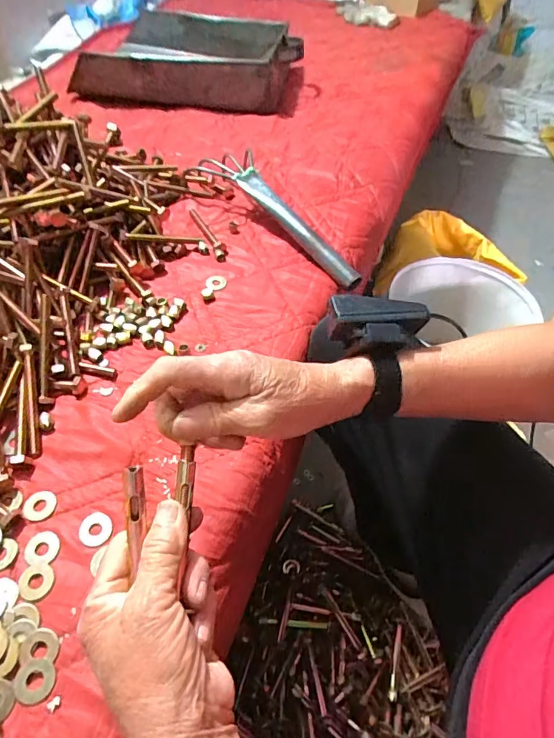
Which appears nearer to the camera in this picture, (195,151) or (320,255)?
(320,255)

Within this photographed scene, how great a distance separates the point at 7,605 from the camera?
1.032 feet

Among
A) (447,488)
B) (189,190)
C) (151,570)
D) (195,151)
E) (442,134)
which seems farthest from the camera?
(442,134)

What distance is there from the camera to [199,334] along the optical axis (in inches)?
19.15

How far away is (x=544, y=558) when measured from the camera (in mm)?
352

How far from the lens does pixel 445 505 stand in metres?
0.435

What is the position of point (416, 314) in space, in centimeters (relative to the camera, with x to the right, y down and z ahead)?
(10.0, -3.9, 32.0)

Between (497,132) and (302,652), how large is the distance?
6.765 feet

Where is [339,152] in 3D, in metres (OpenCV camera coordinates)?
(0.102, -0.355, 0.737)

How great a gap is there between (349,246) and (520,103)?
2044mm

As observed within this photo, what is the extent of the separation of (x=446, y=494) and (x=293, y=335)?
0.223 metres

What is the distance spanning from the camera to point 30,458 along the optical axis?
0.387 m

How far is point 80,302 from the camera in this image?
490 mm

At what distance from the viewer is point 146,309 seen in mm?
494

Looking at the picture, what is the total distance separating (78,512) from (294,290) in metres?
0.322

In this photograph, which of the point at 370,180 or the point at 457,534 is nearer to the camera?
the point at 457,534

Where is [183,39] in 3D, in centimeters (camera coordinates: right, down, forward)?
(-19.8, -70.2, 95.5)

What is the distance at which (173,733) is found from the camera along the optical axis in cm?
19.9

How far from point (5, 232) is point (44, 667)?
0.424m

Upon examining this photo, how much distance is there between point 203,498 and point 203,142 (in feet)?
2.007

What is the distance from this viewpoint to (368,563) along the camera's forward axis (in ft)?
2.321

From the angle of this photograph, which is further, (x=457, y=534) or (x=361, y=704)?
(x=361, y=704)

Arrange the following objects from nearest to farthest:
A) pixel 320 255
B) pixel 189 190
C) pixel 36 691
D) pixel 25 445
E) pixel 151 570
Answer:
1. pixel 151 570
2. pixel 36 691
3. pixel 25 445
4. pixel 320 255
5. pixel 189 190
